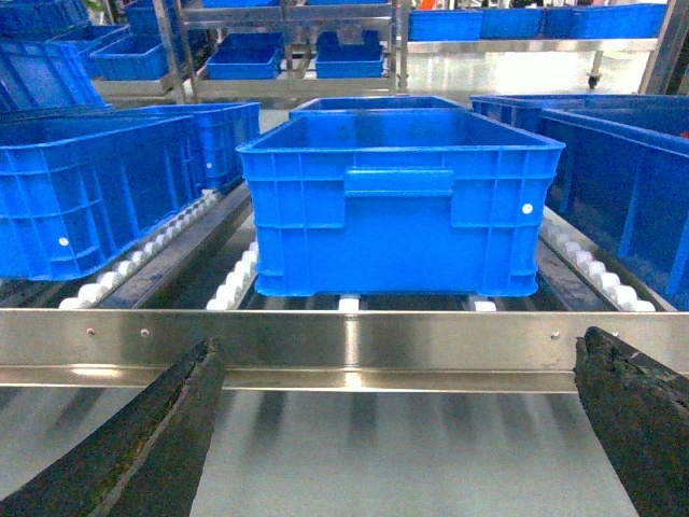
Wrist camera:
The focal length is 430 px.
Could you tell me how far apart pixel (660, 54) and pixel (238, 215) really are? 142.4 cm
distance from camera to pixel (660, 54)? 135.5 cm
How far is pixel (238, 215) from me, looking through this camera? 78.3 cm
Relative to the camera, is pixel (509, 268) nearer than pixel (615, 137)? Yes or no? Yes
